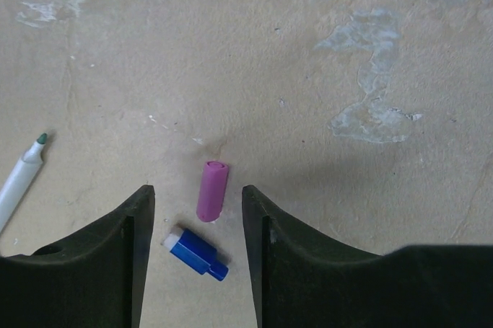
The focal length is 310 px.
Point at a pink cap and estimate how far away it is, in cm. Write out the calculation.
Position in the image: (215, 171)
Edges: (207, 221), (217, 161)
Span in pixels = √((217 − 207)² + (221 − 161)²) = 61 px
True span ≈ 3.2 cm
Distance = focal length × true span ÷ span in pixels = 310 × 3.2 ÷ 61 = 16.3 cm
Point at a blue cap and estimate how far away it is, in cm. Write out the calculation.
Position in the image: (194, 251)
Edges: (170, 234), (226, 275)
Span in pixels = √((226 − 170)² + (275 − 234)²) = 69 px
True span ≈ 3.8 cm
Distance = focal length × true span ÷ span in pixels = 310 × 3.8 ÷ 69 = 17.1 cm
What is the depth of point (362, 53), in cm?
13.3
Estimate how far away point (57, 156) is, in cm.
18.6
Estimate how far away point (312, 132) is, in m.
0.148
